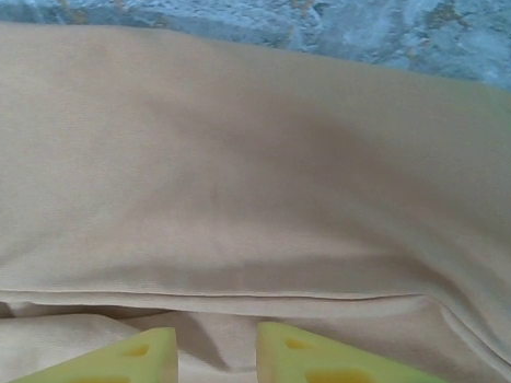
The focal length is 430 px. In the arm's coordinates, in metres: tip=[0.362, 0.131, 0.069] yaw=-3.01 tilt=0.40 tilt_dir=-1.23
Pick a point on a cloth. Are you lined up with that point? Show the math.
Cloth: pixel (80, 187)
Going straight down, the gripper lands at: (228, 278)
Gap right in the picture ≈ -0.051 m
Gap up in the picture ≈ 0.032 m
Picture right, in the arm's axes = (cos(yaw), sin(yaw)) = (cos(-3.01), sin(-3.01)) = (-0.991, -0.131)
Picture up, in the arm's axes = (-sin(yaw), cos(yaw)) = (0.131, -0.991)
Move = gap right × picture right + gap up × picture up = -0.051 × (-0.991, -0.131) + 0.032 × (0.131, -0.991) = (0.055, -0.025) m
New position = tip + move = (0.362, 0.131) + (0.055, -0.025) = (0.417, 0.106) m
Length of the move = √(0.055² + (-0.025)²) = 0.060 m
Lined up (within 0.02 m)? 0.060 ≥ 0.02, so no
